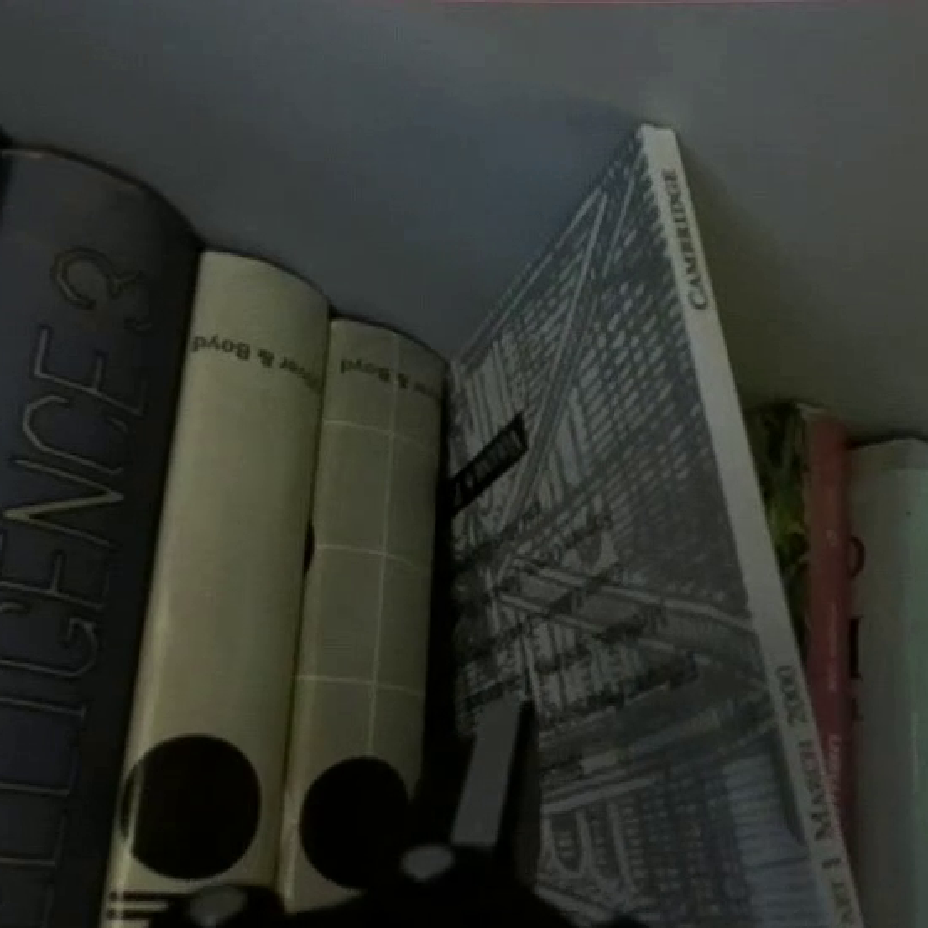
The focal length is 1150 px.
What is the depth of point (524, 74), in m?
0.168
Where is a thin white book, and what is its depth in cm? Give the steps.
Location: (224, 598)
Edges: (141, 650), (294, 671)
Size in the image = sqrt((294 - 141)^2 + (671 - 650)^2) = 154 px
Real size: about 2.6 cm
Depth = focal length * real size / size in the image = 1150 * 2.6 / 154 = 19.4 cm
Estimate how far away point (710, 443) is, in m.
0.164
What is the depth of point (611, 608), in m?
0.186
